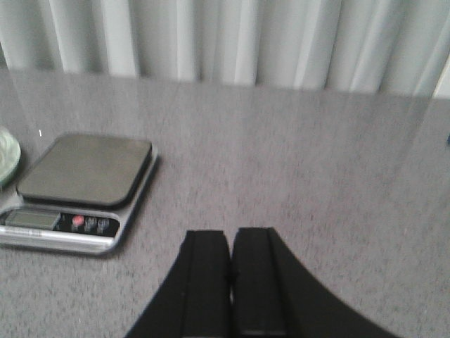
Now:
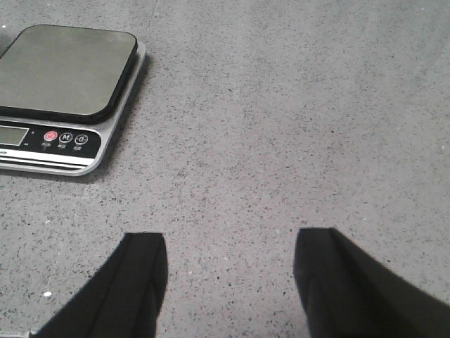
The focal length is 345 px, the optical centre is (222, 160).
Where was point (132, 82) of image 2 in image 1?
[146, 176]
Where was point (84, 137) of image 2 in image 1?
[105, 221]
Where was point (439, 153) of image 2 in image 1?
[402, 235]
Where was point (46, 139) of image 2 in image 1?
[74, 221]
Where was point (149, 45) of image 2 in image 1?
[160, 148]
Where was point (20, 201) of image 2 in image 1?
[48, 274]
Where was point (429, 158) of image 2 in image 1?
[394, 239]
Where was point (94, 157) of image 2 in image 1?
[113, 237]
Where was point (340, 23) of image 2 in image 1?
[315, 131]
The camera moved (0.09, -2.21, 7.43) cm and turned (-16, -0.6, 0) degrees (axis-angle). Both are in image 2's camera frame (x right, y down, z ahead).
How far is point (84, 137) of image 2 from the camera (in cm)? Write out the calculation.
Match in image 1: (105, 221)
Lens distortion: small
With the camera's turn undone = (105, 221) rotated by (16, 0.6, 0) degrees = (110, 124)
Disparity in x = 110 − 84 = 26 px
Pixels from centre = 110 − 222 = -112 px
Depth = (focal length × move right − pixels from centre × move ahead) / disparity = (345 × 0.09 − (-112) × 7.43) / 26 = (31.05 − (-832.16)) / 26 = 863.21 / 26 = 33.2 cm
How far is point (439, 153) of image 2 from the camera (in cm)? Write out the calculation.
Match in image 1: (402, 235)
Lens distortion: small
With the camera's turn undone = (402, 235) rotated by (16, 0.6, 0) degrees = (403, 138)
Disparity in x = 403 − 439 = -36 px
Pixels from centre = 403 − 222 = 181 px
Depth = (focal length × move right − pixels from centre × move ahead) / disparity = (345 × 0.09 − 181 × 7.43) / (-36) = (31.05 − 1344.83) / (-36) = -1313.78 / (-36) = 36.5 cm
